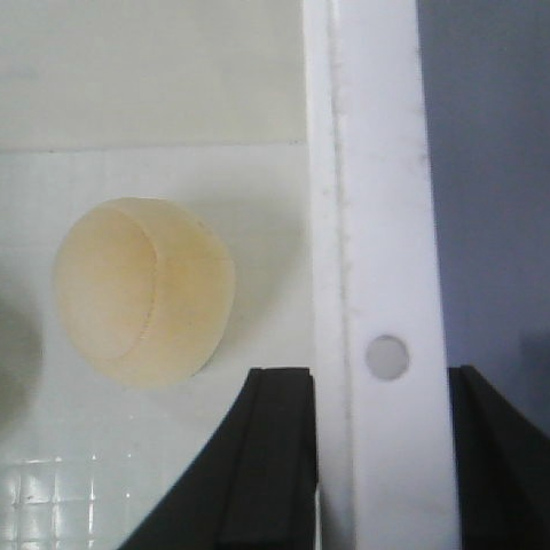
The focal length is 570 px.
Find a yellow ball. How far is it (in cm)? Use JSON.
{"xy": [143, 290], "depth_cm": 25.4}
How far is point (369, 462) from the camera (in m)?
0.081
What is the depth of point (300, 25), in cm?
22.9
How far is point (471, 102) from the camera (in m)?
1.307
